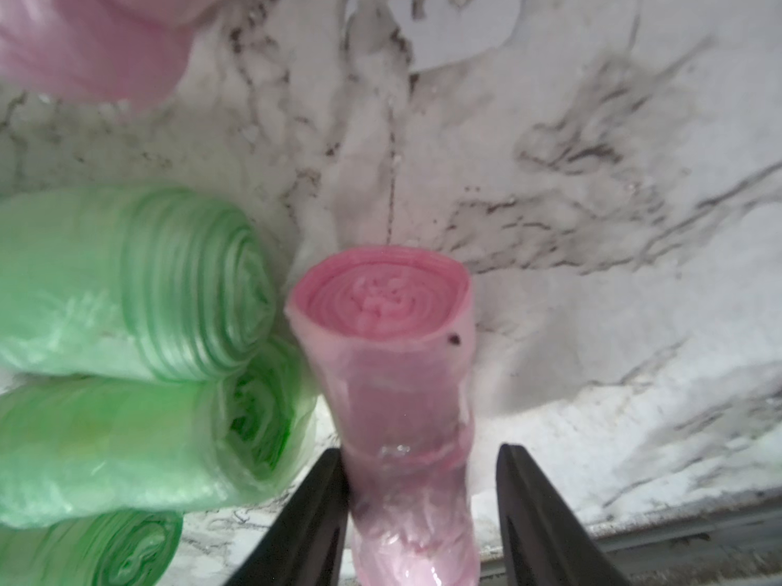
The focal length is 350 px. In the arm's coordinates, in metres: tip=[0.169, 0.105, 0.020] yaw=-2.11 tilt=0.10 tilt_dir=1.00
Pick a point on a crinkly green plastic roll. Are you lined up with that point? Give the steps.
Crinkly green plastic roll: at (69, 447)
Spot straight below the gripper: (423, 413)
Offset right in the picture ≈ -0.088 m
Offset up in the picture ≈ 0.009 m (as if seen from straight overhead; perspective puts the point's pixel below the landing spot)
Picture right, in the arm's axes = (cos(yaw), sin(yaw)) = (cos(-2.11), sin(-2.11)) = (-0.513, -0.858)
Picture up, in the arm's axes = (-sin(yaw), cos(yaw)) = (0.858, -0.513)
Move = offset right * picture right + offset up * picture up = -0.088 * (-0.513, -0.858) + 0.009 * (0.858, -0.513) = (0.053, 0.071) m
Goal = tip + move = (0.169, 0.105) + (0.053, 0.071) = (0.222, 0.176) m
Distance to move = sqrt(0.053^2 + 0.071^2) = 0.089 m
Lined up (within 0.02 m)? 0.089 >= 0.02, so no
